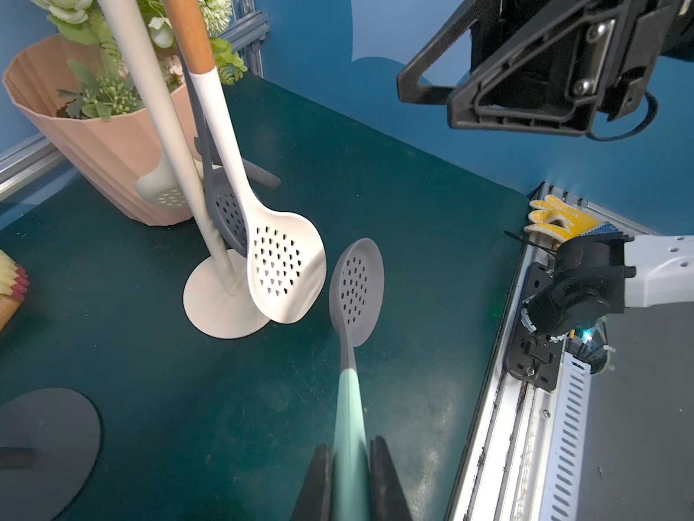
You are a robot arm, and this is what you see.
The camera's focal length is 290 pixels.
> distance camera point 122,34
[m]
0.177 m
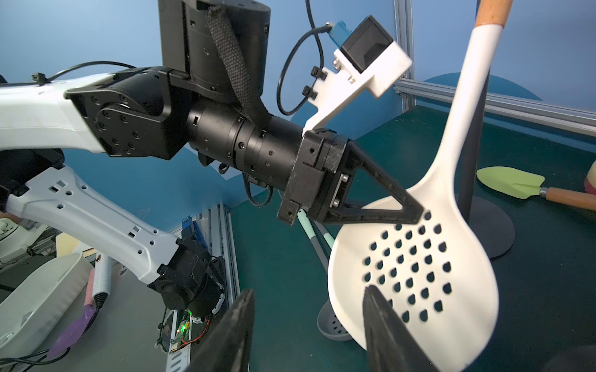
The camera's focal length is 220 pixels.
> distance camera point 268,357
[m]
0.363 m
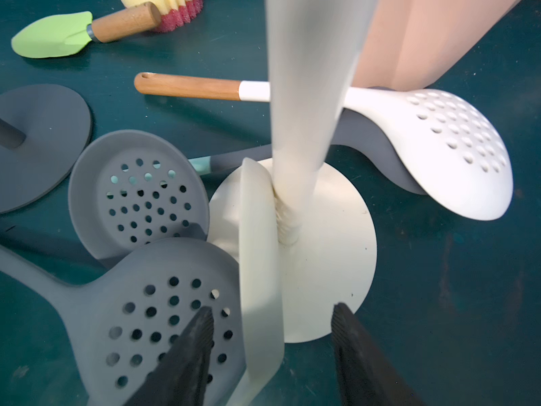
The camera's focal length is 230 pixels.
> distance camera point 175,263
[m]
0.140 m
